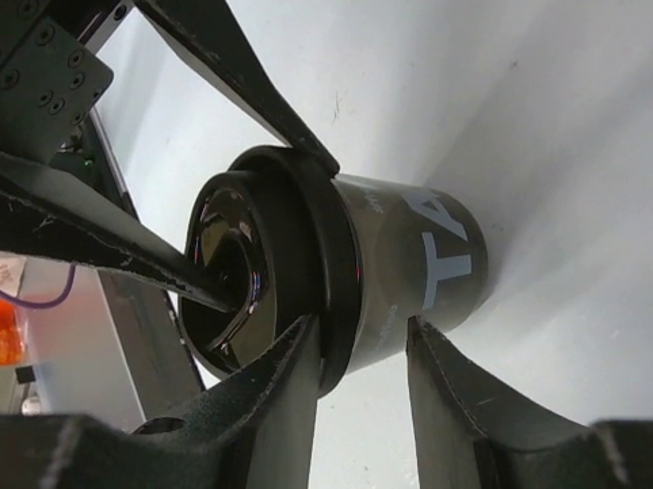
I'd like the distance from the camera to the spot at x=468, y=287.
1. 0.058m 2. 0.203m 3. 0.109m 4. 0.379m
2
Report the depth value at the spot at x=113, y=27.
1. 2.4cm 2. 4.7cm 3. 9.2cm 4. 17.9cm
4
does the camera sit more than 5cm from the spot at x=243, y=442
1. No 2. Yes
2
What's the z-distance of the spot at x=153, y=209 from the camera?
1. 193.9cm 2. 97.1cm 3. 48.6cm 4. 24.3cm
3
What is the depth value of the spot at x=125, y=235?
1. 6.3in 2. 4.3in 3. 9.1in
1
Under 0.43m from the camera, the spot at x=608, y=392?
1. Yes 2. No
1
